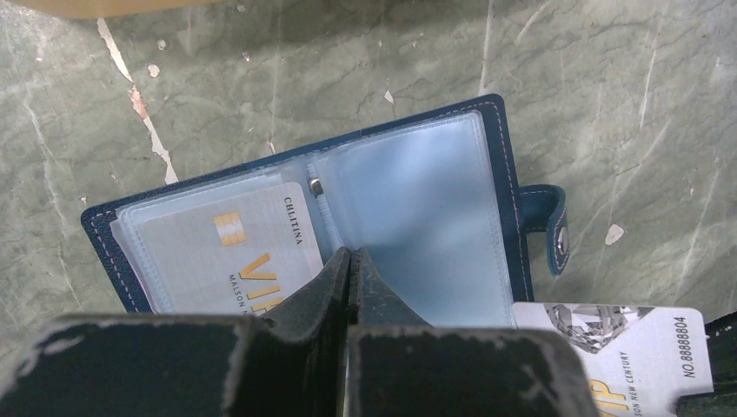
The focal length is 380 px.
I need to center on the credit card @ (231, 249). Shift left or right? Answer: left
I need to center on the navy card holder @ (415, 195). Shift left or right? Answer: right
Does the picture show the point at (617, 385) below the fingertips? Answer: yes
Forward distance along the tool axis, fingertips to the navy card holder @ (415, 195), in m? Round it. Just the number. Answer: 0.02
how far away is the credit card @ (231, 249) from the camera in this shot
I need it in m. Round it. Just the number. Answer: 0.14
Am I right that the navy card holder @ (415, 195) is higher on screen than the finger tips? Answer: yes
